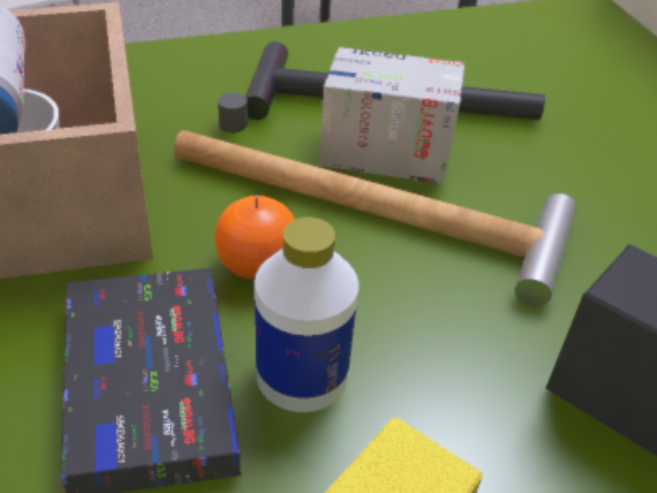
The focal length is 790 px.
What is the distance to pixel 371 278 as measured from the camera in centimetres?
61.1

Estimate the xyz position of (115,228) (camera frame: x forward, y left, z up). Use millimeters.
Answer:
(585, 160, 13)

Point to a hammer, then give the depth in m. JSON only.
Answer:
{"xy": [406, 209], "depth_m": 0.645}

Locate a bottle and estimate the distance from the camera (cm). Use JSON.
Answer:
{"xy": [305, 319], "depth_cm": 45.4}

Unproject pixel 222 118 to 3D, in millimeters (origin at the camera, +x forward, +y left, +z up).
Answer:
(742, 100, 120)

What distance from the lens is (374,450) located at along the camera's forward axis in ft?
1.531

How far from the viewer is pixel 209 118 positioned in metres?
0.765

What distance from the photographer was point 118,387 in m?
0.487

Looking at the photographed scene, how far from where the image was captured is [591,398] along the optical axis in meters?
0.515

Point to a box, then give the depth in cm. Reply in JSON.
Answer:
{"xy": [144, 385], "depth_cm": 48.9}

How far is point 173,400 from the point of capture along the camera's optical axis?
0.482m

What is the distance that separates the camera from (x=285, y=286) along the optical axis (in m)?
0.455

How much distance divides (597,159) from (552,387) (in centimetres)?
29.2

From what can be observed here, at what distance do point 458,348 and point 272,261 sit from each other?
6.65 inches

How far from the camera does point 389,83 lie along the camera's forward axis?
66.9 cm
